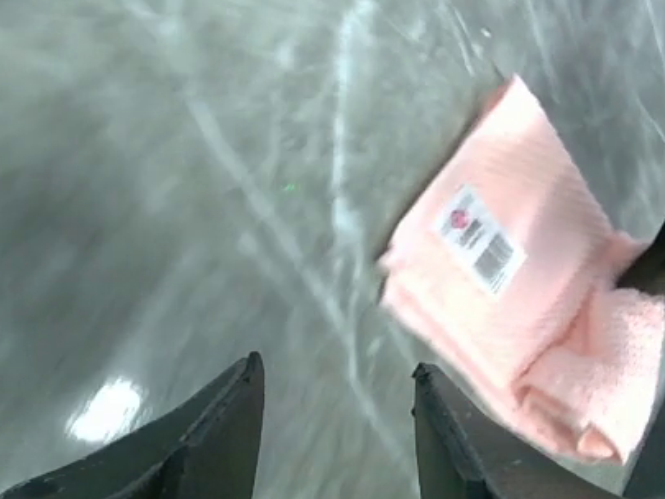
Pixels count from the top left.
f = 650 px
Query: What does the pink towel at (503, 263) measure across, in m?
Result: 0.152 m
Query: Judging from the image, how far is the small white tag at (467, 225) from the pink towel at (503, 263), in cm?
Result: 3.1 cm
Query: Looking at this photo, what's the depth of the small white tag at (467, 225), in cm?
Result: 30.5 cm
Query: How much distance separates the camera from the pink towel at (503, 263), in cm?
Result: 32.1 cm
